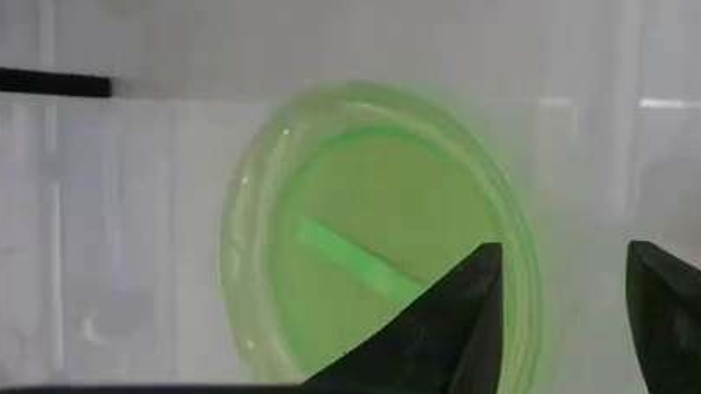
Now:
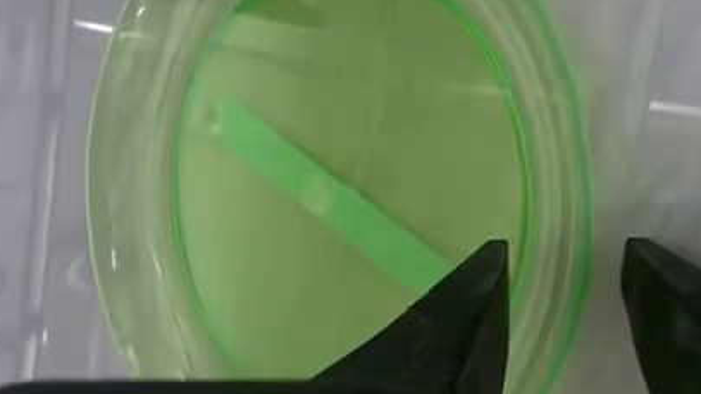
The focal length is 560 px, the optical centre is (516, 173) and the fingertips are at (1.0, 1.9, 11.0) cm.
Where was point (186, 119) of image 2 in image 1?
[278, 228]
